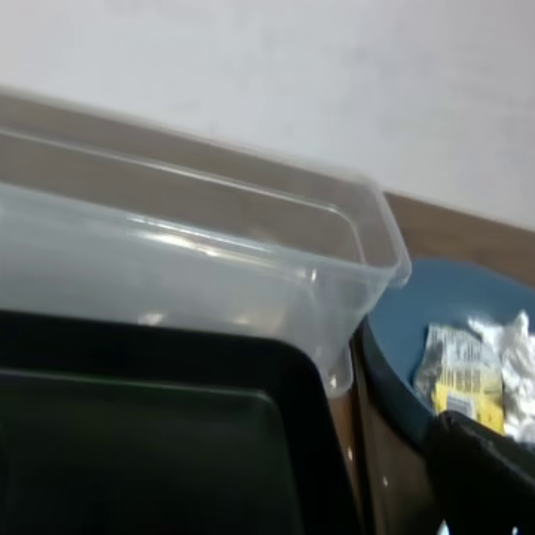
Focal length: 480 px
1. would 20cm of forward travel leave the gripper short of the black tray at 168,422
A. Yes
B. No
B
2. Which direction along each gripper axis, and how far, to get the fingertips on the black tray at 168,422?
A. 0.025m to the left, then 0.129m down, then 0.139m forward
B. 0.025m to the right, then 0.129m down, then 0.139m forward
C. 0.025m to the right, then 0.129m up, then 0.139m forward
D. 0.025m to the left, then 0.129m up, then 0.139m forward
A
